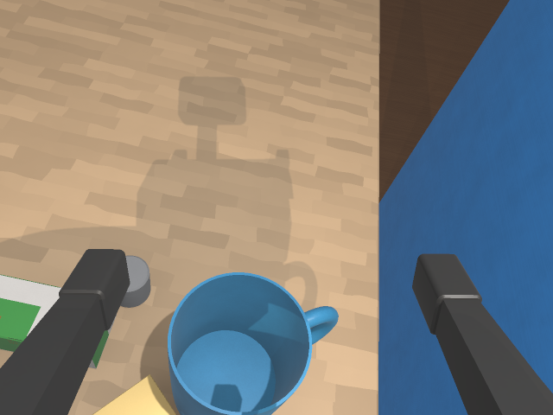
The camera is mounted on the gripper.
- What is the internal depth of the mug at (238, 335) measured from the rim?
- About 3.4 inches
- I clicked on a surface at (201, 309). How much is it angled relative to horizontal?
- About 88°
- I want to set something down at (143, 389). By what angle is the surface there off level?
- About 0°
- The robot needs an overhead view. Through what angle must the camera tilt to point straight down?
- About 37°
